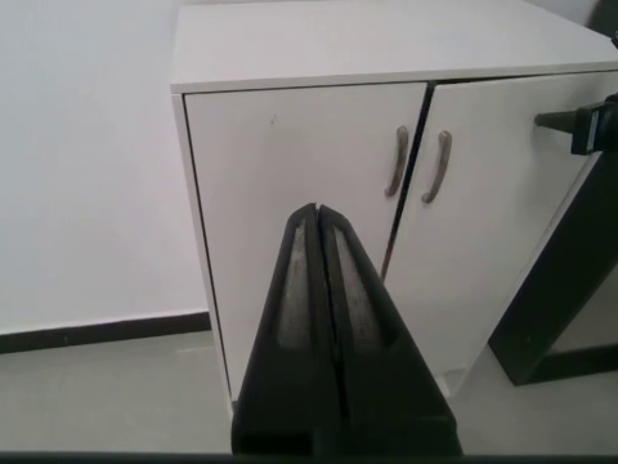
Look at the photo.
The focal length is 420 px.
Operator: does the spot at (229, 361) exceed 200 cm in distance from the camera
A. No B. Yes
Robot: A
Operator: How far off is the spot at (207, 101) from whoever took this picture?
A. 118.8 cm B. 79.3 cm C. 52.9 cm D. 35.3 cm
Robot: D
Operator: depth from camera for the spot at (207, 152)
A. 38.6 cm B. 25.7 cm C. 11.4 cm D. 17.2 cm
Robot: A
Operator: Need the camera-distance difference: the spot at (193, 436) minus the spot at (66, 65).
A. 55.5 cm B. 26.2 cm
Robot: B
